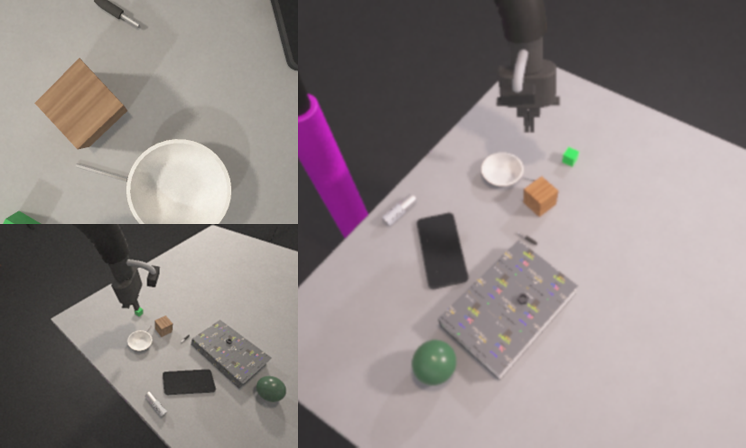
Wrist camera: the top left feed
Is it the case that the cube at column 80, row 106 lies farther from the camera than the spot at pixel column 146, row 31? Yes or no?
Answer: no
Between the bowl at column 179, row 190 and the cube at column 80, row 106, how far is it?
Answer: 10.9 cm
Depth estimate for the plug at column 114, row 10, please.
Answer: 24.0 cm
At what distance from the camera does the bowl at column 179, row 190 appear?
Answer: 23.2 cm
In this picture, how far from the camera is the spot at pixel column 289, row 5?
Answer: 24.2 cm
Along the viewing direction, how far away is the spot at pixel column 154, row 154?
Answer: 22.4 cm
